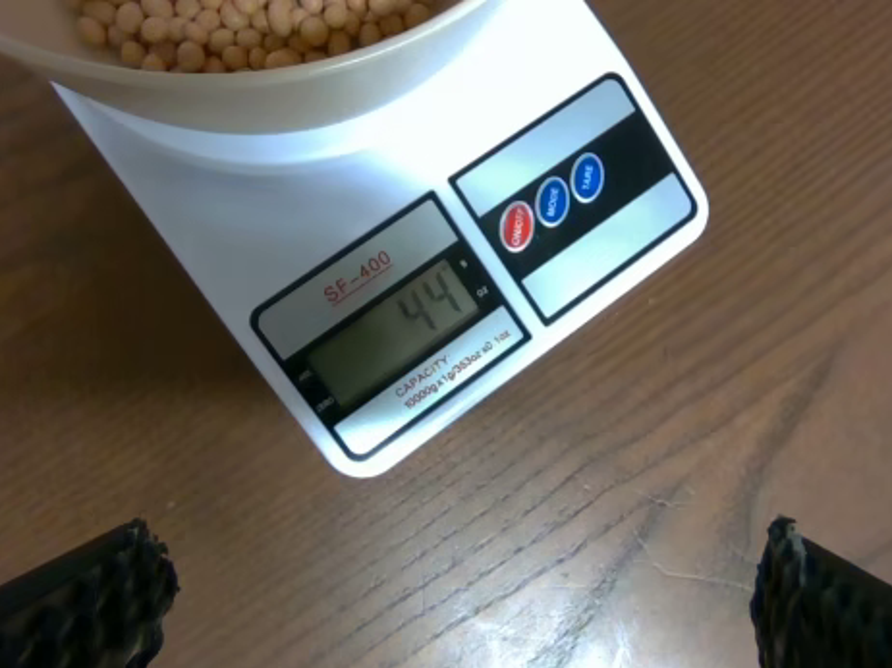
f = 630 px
**Question:** How far must you still advance to be level with the scale at [620, 251]?
**Answer:** 5.2 inches

**Question:** For alignment with the scale at [620, 251], how should the TCP move sideways and vertically in the tool frame?
**Answer:** 2.0 inches to the right and 0.3 inches up

